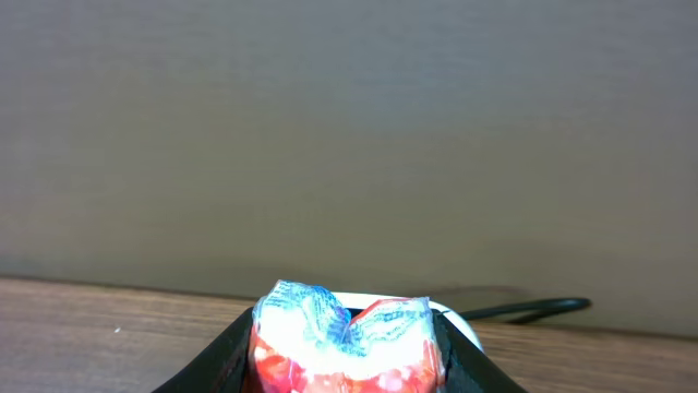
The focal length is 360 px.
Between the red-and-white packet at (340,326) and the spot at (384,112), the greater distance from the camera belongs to the spot at (384,112).
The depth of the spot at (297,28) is one hundred sixty-three millimetres.
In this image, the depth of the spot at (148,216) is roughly two hundred forty-four millimetres.
